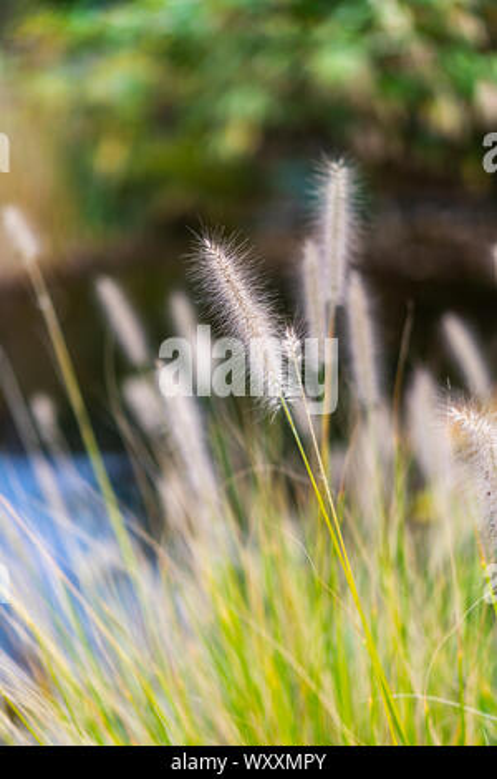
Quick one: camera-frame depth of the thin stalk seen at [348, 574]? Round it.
0.58m
